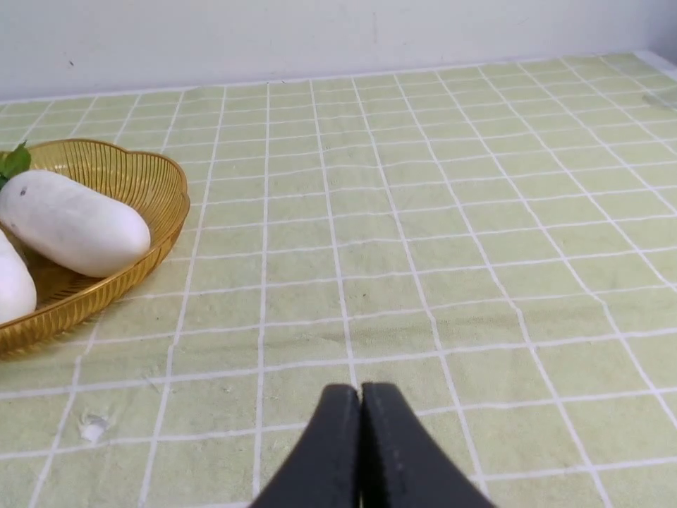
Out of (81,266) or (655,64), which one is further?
(655,64)

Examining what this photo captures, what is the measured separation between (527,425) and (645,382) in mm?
70

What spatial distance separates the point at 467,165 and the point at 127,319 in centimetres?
30.7

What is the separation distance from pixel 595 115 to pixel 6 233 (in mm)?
523

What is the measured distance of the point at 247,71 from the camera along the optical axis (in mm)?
772

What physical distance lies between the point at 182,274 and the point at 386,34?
459mm

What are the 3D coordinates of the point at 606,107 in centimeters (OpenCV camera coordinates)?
(26.6, -14.5, 63.9)

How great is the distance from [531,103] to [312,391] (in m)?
0.45

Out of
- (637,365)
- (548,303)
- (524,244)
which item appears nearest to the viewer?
(637,365)

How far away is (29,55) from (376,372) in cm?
62.5

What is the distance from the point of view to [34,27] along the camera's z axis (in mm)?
726

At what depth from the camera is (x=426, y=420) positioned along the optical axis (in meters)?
0.30

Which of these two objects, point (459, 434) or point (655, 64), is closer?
point (459, 434)

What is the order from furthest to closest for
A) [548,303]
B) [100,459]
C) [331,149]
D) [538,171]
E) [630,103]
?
[630,103]
[331,149]
[538,171]
[548,303]
[100,459]

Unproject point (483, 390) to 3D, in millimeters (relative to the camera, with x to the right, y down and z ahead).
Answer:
(73, 68, 320)

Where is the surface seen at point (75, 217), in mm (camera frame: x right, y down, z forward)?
(-161, -22, 394)

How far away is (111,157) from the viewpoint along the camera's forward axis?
0.51 meters

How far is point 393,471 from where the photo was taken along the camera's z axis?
8.4 centimetres

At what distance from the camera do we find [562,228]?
44.9 centimetres

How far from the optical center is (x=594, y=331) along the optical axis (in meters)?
0.35

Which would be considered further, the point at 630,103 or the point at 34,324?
the point at 630,103

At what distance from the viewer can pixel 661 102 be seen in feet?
2.10

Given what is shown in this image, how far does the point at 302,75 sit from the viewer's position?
2.559 feet
